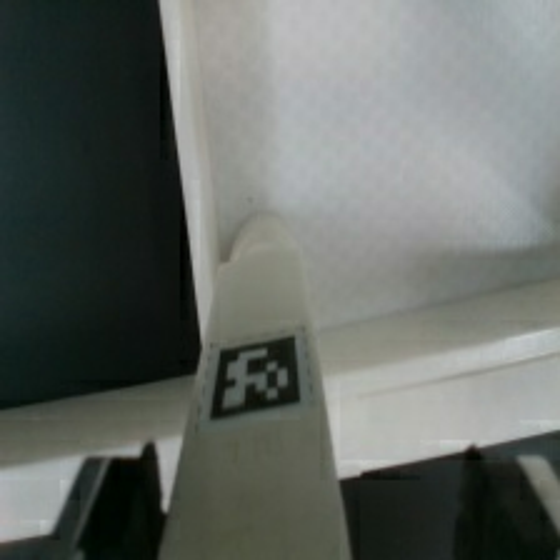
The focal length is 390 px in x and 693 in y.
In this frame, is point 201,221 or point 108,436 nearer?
point 201,221

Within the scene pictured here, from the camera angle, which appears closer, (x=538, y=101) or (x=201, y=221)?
(x=201, y=221)

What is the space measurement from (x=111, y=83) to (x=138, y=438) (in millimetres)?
84

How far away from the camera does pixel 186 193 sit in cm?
14.6

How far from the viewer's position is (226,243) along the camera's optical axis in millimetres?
178

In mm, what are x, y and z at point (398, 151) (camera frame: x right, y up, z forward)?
(50, 30, 172)

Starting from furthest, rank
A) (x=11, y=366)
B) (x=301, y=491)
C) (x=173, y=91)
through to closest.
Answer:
(x=11, y=366) → (x=173, y=91) → (x=301, y=491)

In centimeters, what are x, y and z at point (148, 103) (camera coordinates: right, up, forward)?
(-5.7, 4.0, 16.6)

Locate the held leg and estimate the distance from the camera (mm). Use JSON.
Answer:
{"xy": [256, 376], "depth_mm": 100}

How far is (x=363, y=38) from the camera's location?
16.2 cm

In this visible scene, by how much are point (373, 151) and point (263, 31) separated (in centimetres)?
5.5

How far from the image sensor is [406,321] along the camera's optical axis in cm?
18.1

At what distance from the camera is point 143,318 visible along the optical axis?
0.184 m

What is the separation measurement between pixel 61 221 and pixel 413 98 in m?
0.155

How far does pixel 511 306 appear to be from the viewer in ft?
0.578

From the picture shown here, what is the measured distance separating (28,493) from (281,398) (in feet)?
0.429

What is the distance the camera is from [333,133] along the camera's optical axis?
169mm

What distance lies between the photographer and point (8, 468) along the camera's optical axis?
16.3cm
